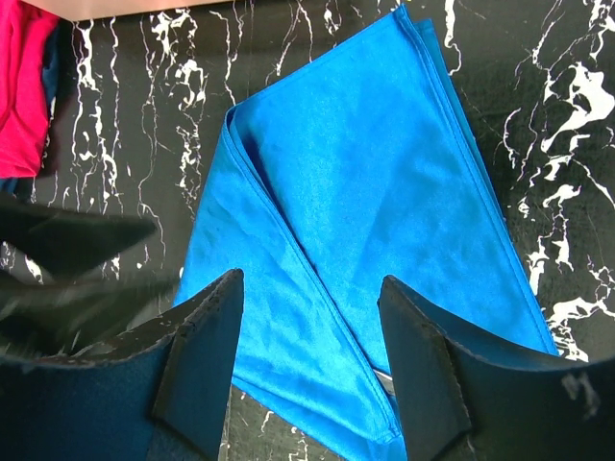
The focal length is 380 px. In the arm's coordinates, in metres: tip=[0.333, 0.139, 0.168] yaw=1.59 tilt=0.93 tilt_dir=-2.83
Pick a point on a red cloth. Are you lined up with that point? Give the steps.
Red cloth: pixel (26, 26)
Where the gripper would land if lowered straight down: (378, 259)
Gap right in the image ≈ -0.341 m
Gap up in the image ≈ 0.230 m
Image right, in the arm's axes = (cos(yaw), sin(yaw)) = (cos(1.59), sin(1.59)) = (-0.019, 1.000)
Image up, in the arm's axes = (-sin(yaw), cos(yaw)) = (-1.000, -0.019)
Move = gap right × image right + gap up × image up = -0.341 × (-0.019, 1.000) + 0.230 × (-1.000, -0.019) = (-0.224, -0.345) m
New position = tip + move = (0.333, 0.139) + (-0.224, -0.345) = (0.109, -0.206) m
Distance to move = √((-0.224)² + (-0.345)²) = 0.411 m
Lined up (within 0.02 m)? 0.411 ≥ 0.02, so no
